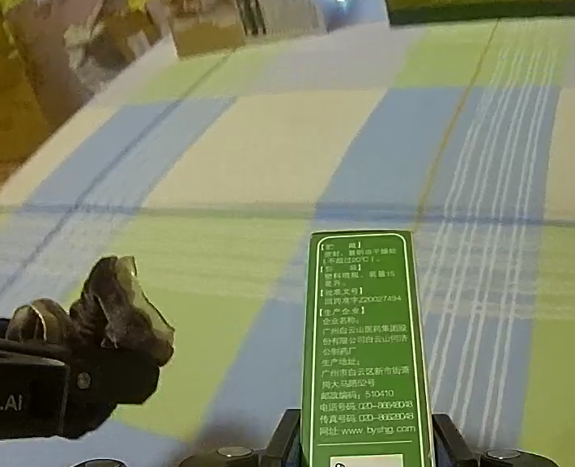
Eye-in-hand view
Find which of the spot at pixel column 262, row 138 and the spot at pixel column 100, row 399 lies farther from the camera. -> the spot at pixel column 262, row 138
If I drew a straight line from the spot at pixel column 369, row 210 to the spot at pixel column 312, row 326, how long would it be? -> 9.7 in
what depth is the spot at pixel column 312, row 326 at -> 5.4 in
What depth would a depth sensor at the camera report for the spot at pixel column 224, row 286? -> 14.0 in
